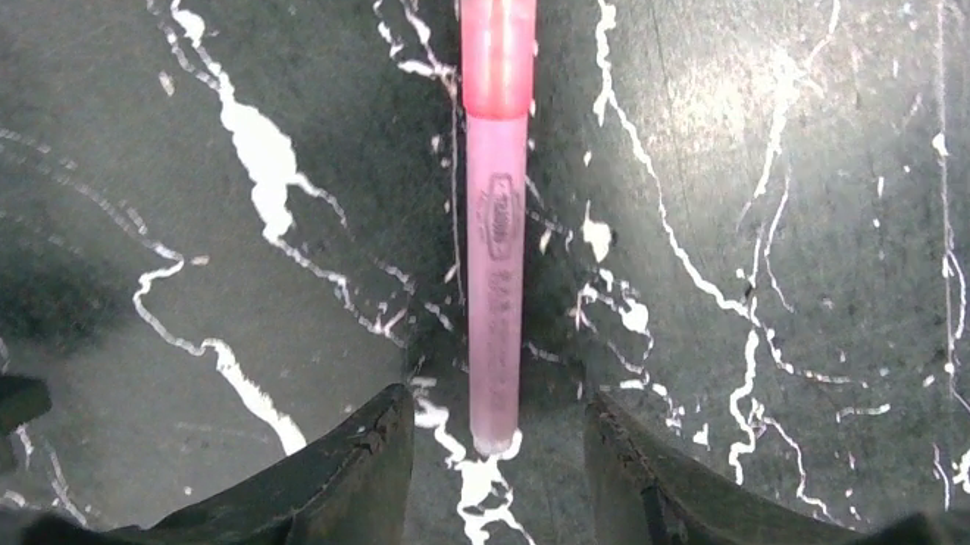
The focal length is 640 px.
Is the translucent pen cap at [506, 25] still farther away than 0.039 m along the line the tool tip is pointing?

nope

What's the spacing between the jaw tips and the magenta pen at [506, 80]?

0.073 m away.

